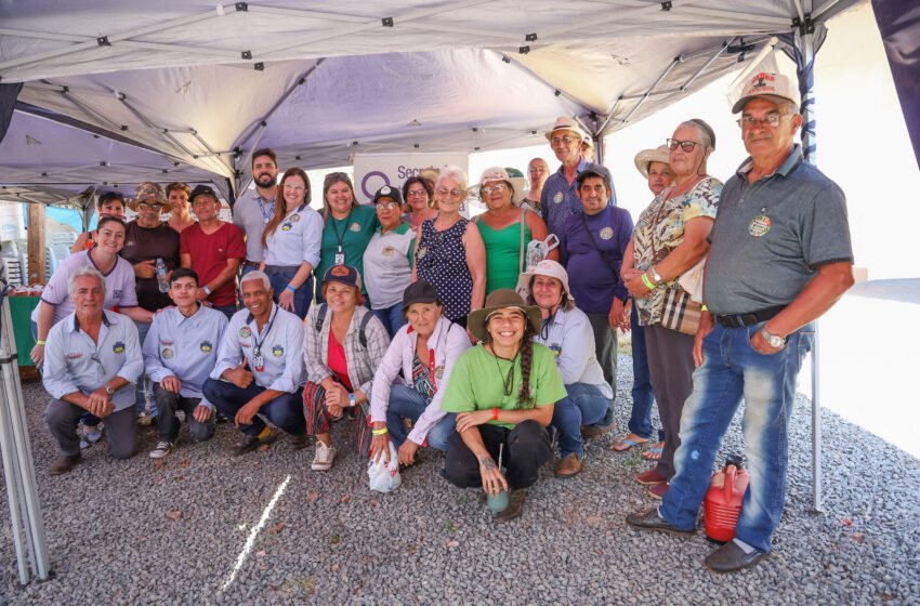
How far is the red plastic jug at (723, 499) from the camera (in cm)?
232.2
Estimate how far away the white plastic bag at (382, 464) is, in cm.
298.0
